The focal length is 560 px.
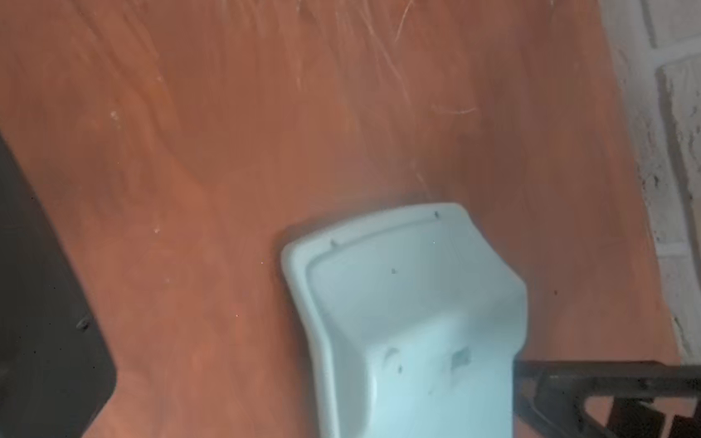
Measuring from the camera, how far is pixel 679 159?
0.496 metres

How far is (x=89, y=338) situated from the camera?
0.495ft

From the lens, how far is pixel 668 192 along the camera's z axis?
0.509 metres

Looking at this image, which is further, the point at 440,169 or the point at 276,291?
the point at 440,169

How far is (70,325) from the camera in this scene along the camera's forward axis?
0.469 feet

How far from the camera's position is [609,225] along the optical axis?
0.438 meters

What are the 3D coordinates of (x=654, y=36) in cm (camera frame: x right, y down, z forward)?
(21.0, -12.3, 47.9)

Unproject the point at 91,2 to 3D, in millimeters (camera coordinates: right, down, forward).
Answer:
(-84, -66, 169)

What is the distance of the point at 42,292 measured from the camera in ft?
0.439

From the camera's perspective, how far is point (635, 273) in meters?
0.463

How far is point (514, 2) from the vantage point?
36.9cm

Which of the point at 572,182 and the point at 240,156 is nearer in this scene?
the point at 240,156

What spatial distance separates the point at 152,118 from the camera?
0.594ft

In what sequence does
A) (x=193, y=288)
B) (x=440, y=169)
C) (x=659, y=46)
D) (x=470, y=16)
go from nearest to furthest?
1. (x=193, y=288)
2. (x=440, y=169)
3. (x=470, y=16)
4. (x=659, y=46)

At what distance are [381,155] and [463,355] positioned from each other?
0.089 metres

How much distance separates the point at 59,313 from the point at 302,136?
0.406 feet

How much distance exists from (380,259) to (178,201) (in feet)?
0.298

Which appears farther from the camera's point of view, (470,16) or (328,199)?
(470,16)

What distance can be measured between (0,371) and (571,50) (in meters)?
0.399

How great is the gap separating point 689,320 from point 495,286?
1.092ft

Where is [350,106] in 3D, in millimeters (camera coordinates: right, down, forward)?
(-3, -46, 256)

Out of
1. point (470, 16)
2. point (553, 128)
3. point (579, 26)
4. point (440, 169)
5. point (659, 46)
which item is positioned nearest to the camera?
point (440, 169)

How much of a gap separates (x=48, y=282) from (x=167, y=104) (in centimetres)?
7.4
